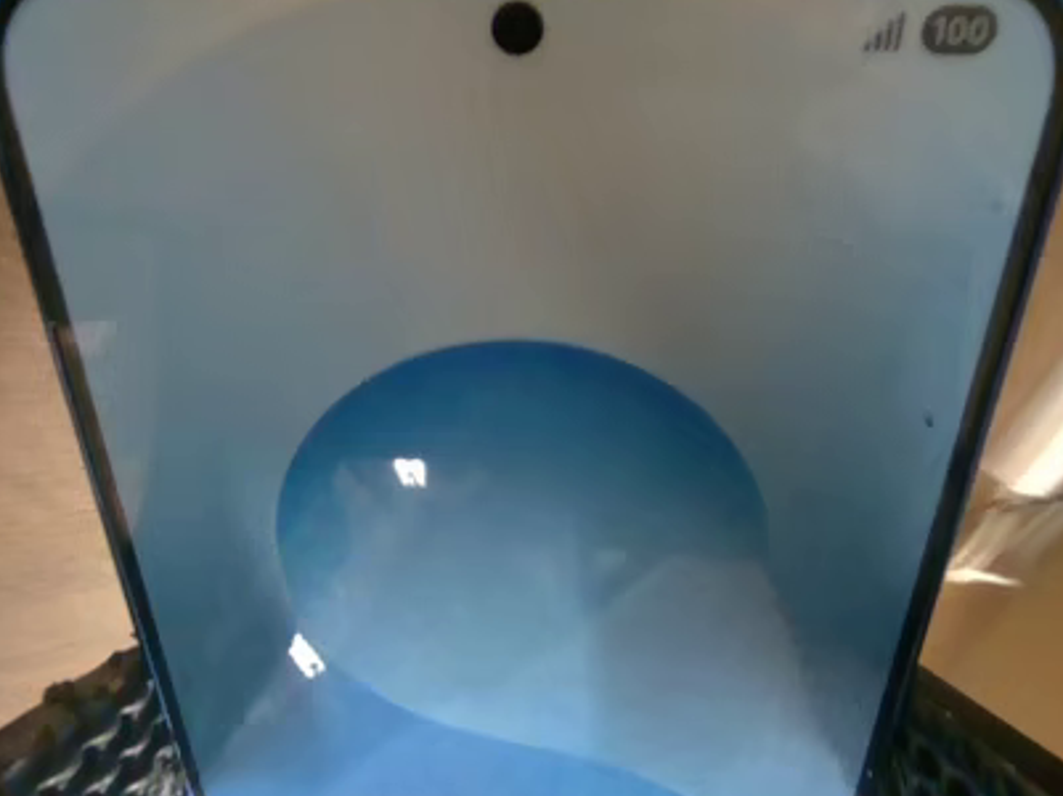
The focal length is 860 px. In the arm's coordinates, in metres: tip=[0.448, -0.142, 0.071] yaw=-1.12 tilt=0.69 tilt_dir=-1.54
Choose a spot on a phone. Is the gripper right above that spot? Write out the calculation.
Phone: pixel (531, 226)
Where the gripper would land: (533, 701)
Gap right in the image ≈ 0.004 m
Gap up in the image ≈ 0.056 m
Image right, in the arm's axes = (cos(yaw), sin(yaw)) = (cos(-1.12), sin(-1.12)) = (0.436, -0.900)
Image up, in the arm's axes = (-sin(yaw), cos(yaw)) = (0.900, 0.436)
Move = gap right × image right + gap up × image up = 0.004 × (0.436, -0.900) + 0.056 × (0.900, 0.436) = (0.052, 0.021) m
Target = tip + move = (0.448, -0.142) + (0.052, 0.021) = (0.500, -0.121) m
Length of the move = √(0.052² + 0.021²) = 0.056 m
Lined up (within 0.02 m)? 0.056 ≥ 0.02, so no
